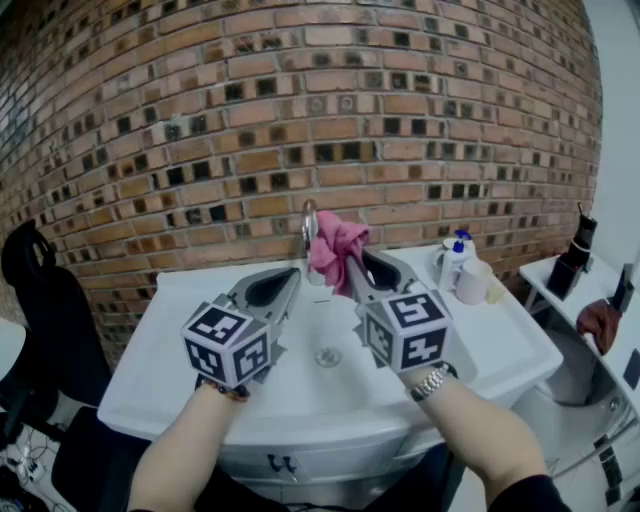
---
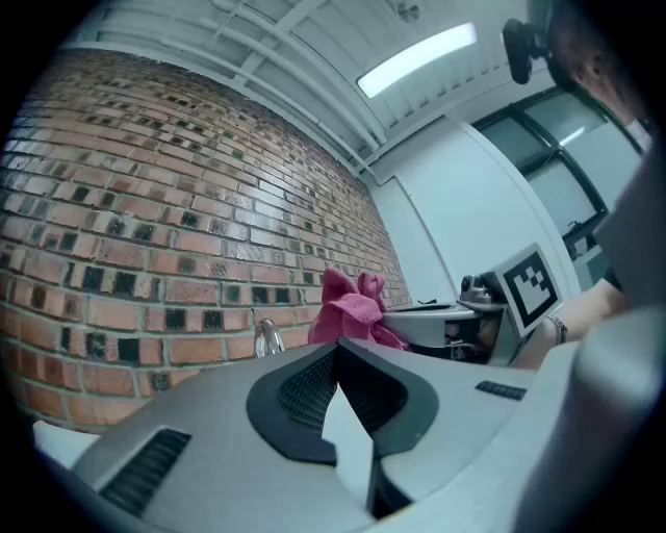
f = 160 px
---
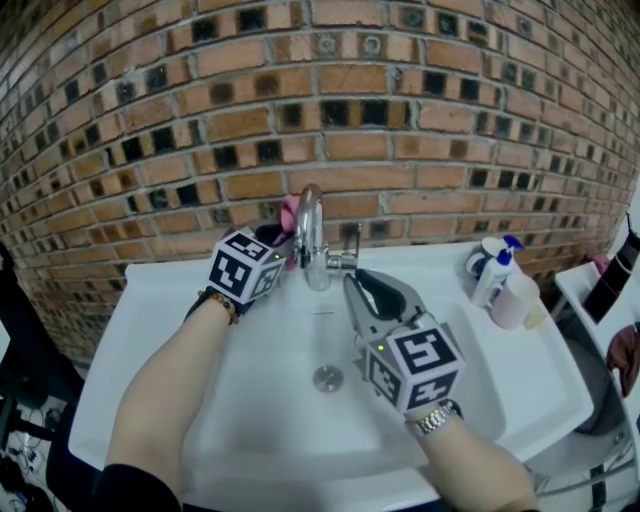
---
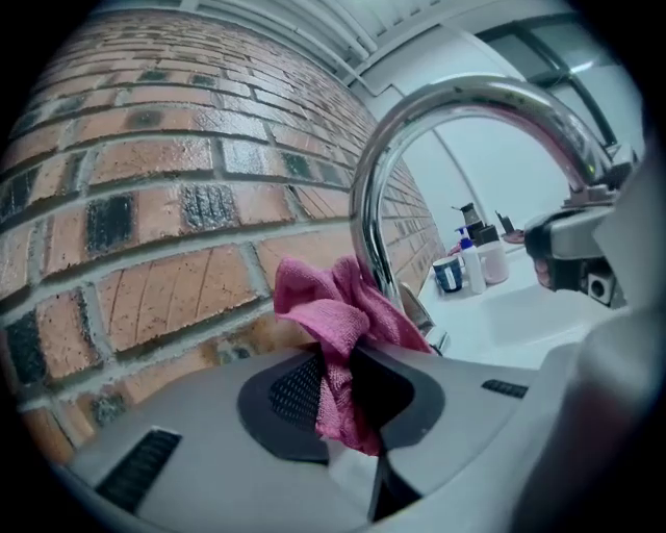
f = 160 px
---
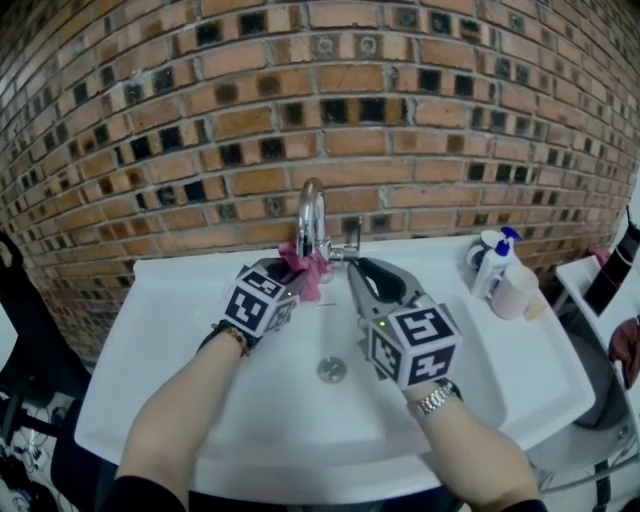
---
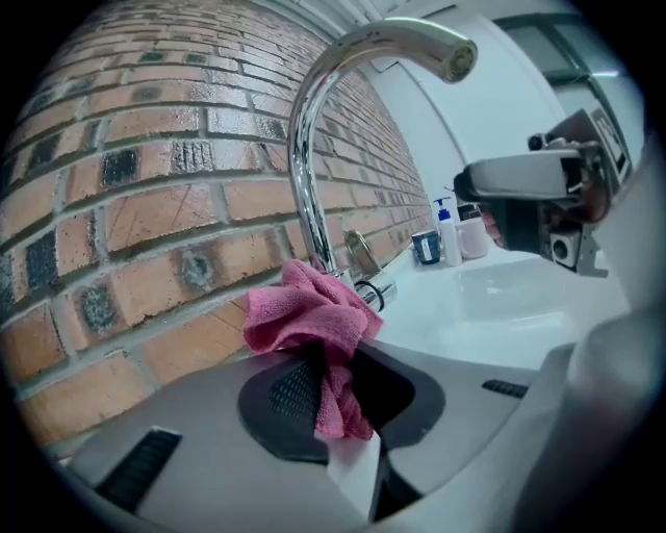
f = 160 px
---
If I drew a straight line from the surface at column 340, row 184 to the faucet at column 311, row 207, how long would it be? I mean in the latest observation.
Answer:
about 20.4 centimetres
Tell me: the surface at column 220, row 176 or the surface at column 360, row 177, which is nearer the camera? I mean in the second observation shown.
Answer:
the surface at column 220, row 176
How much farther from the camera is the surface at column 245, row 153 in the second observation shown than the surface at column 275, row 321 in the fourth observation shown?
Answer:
40.2 centimetres
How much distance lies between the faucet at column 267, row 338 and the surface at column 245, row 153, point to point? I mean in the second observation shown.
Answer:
about 71.1 centimetres
